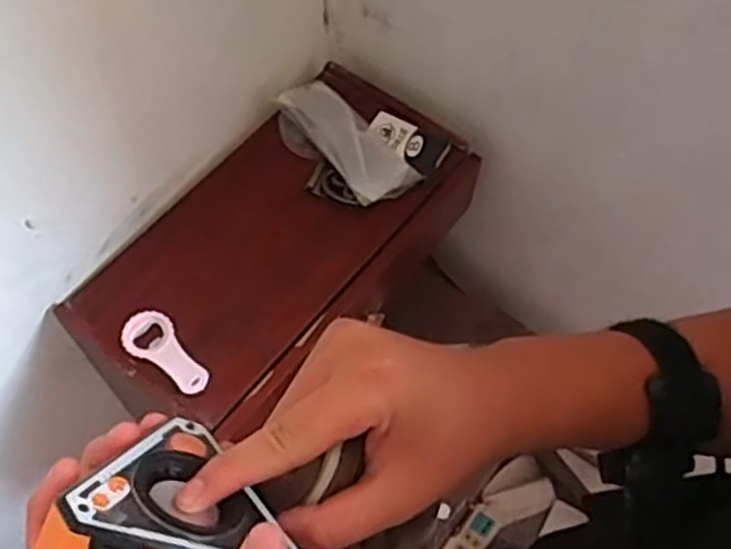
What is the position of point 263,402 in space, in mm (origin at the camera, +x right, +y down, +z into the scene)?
(-94, 117, 715)

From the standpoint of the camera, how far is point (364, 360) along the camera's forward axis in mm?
310

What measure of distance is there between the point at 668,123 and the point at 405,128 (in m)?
0.266

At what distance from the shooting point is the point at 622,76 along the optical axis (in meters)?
0.704

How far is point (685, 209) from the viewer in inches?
29.80

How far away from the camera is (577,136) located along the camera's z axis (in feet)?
2.603

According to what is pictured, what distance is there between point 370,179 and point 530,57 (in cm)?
19.7

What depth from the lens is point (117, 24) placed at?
63.7cm

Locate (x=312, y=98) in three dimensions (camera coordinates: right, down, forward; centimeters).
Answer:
(-5.7, -19.0, 83.7)

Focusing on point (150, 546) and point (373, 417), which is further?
point (373, 417)

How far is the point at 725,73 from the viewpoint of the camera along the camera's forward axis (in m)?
0.625

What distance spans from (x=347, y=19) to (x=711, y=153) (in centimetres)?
41.9

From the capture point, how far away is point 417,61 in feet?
2.809

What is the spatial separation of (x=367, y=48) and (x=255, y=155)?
0.587 feet

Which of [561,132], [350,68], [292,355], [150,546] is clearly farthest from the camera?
[350,68]

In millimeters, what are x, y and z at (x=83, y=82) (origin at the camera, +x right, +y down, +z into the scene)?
(-233, -159, 642)

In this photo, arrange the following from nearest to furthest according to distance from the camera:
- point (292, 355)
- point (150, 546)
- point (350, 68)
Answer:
point (150, 546) < point (292, 355) < point (350, 68)

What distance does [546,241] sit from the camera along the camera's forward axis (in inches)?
36.02

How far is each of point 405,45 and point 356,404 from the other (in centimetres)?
62.6

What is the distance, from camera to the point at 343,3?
867mm

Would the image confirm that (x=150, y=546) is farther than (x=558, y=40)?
No

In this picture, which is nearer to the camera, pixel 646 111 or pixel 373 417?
pixel 373 417

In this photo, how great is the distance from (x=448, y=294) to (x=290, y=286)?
1.184 feet
